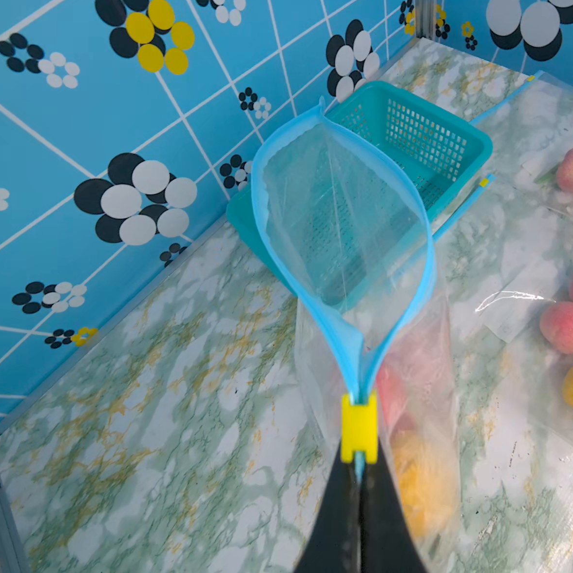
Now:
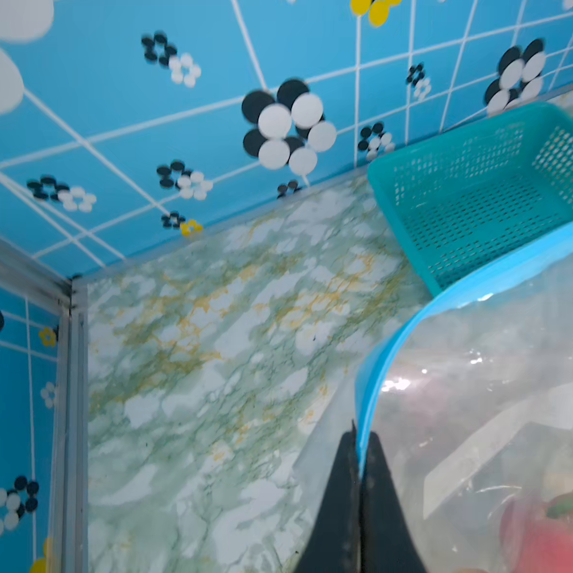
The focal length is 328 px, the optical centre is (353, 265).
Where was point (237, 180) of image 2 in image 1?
[110, 270]
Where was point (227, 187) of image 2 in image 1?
[104, 282]
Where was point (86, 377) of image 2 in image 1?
[18, 538]
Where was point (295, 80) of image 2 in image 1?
[122, 155]
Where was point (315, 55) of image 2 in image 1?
[131, 124]
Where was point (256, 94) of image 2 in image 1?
[85, 186]
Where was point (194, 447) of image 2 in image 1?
[150, 551]
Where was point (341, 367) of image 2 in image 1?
[268, 406]
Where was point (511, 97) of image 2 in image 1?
[354, 79]
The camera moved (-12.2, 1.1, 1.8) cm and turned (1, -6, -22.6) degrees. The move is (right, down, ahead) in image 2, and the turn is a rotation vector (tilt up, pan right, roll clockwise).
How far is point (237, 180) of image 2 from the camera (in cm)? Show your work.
Match in image 1: (110, 270)
Lens distortion: small
Corrected for the turn = (110, 270) rotated by (-1, 6, 22.6) degrees = (173, 194)
Parallax in x = 173 - 237 = -64 px
Pixels from centre = 173 - 353 = -180 px
Depth = (focal length × move right - pixels from centre × move ahead) / parallax = (328 × (-12.2) - (-180) × 1.8) / (-64) = (-4001.6 - (-324)) / (-64) = -3677.6 / (-64) = 57.5 cm
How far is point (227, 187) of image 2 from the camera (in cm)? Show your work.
Match in image 1: (104, 282)
Lens distortion: small
Corrected for the turn = (104, 282) rotated by (-1, 6, 22.6) degrees = (164, 202)
Parallax in x = 164 - 227 = -63 px
Pixels from centre = 164 - 353 = -189 px
Depth = (focal length × move right - pixels from centre × move ahead) / parallax = (328 × (-12.2) - (-189) × 1.8) / (-63) = (-4001.6 - (-340.2)) / (-63) = -3661.4 / (-63) = 58.1 cm
